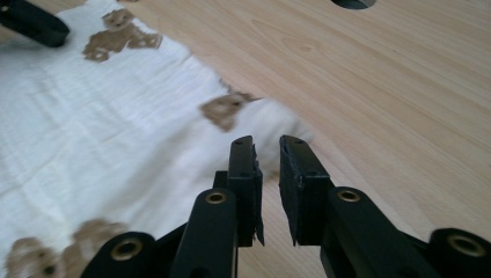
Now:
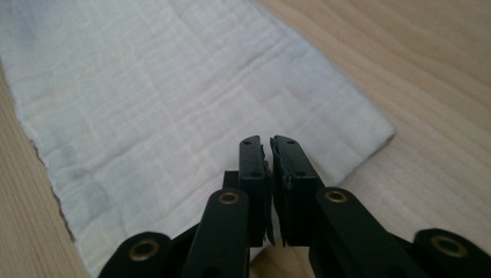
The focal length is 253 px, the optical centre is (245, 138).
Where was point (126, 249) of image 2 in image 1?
on the gripper
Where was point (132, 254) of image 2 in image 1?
on the gripper
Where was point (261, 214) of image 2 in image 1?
on the gripper
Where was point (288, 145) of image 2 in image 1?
on the gripper
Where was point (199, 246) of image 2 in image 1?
on the gripper
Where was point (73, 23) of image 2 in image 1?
out of view
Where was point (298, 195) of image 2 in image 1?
on the gripper
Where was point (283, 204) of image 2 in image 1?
on the gripper
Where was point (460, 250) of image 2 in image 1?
on the gripper
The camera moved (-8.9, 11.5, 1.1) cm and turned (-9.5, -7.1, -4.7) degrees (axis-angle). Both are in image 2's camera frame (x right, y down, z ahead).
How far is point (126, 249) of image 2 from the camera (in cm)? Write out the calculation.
Match in image 1: it moves with the camera, so can't triangulate
Depth ~ 5.5 cm
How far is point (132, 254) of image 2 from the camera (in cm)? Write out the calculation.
Match in image 1: it moves with the camera, so can't triangulate
Depth ~ 5.4 cm
